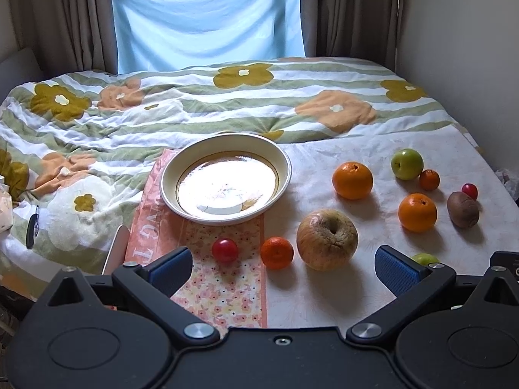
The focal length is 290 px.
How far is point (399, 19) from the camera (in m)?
1.31
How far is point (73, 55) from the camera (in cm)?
114.0
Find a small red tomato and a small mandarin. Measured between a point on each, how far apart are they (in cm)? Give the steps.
Small red tomato: at (225, 250), depth: about 33.0 cm
Small mandarin: at (276, 253), depth: about 32.1 cm
Difference in the image plane: about 6.2 cm
Depth difference = 33.0 - 32.1 = 0.9 cm
Distance = sqrt(difference in the image plane^2 + depth difference^2) = sqrt(6.2^2 + 0.9^2) = 6.3 cm
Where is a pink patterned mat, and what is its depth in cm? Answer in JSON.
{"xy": [228, 285], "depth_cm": 31.8}
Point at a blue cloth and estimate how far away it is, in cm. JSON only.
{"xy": [209, 10], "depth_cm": 135.8}
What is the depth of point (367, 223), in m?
0.38
